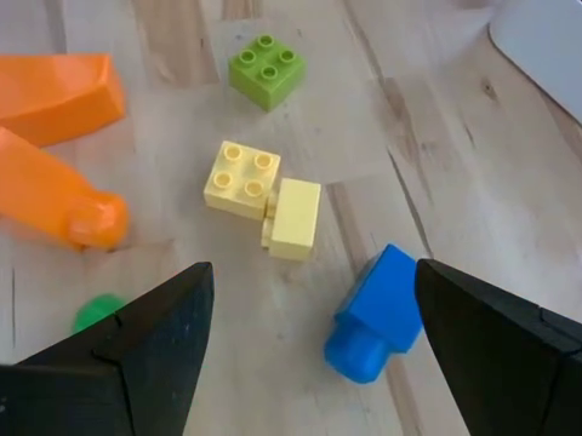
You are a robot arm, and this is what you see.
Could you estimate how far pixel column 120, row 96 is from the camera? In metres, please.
0.222
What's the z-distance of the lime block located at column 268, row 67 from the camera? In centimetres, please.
22.1
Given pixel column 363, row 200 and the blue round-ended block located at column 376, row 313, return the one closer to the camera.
blue round-ended block located at column 376, row 313
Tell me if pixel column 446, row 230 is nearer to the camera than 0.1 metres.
No.
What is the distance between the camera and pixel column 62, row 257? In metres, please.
0.196
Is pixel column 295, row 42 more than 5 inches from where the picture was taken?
Yes.
